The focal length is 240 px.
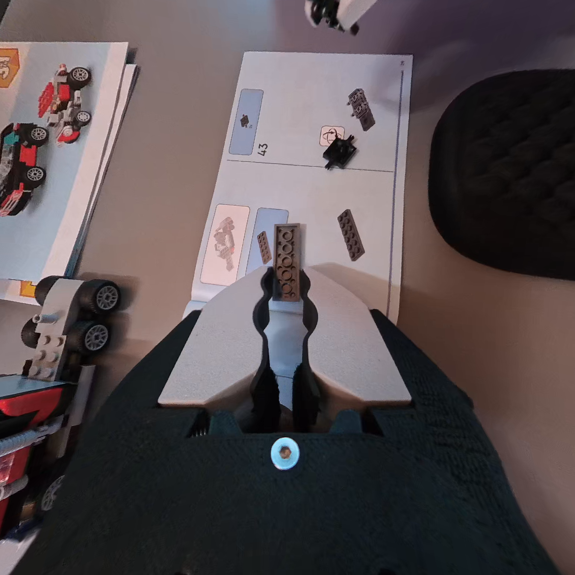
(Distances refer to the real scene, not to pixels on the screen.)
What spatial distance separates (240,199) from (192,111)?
8.4 centimetres

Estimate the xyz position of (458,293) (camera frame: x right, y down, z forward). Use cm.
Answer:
(10.0, 0.3, 14.2)

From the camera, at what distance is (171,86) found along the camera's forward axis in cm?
18.8

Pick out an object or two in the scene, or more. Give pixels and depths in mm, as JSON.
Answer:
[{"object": "table", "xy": [186, 155], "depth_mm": 175}, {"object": "long grey plate", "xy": [287, 261], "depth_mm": 148}, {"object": "open instruction booklet", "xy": [311, 186], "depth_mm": 162}]

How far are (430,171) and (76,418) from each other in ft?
0.842

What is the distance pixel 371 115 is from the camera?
16.8 cm

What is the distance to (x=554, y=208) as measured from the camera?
0.416 feet

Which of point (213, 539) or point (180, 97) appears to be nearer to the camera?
point (213, 539)

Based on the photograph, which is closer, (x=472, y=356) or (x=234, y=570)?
(x=234, y=570)

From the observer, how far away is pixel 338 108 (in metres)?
0.171

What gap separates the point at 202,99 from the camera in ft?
0.599

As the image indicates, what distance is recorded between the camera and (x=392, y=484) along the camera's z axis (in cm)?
4.5

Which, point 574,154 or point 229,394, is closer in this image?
point 229,394

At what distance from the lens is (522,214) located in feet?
0.419

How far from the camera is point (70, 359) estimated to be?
13.8 cm

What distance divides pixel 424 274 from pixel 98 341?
20.1 centimetres

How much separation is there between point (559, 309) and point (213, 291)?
0.659 feet

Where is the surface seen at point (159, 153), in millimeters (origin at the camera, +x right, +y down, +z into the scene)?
(-94, -98, 177)
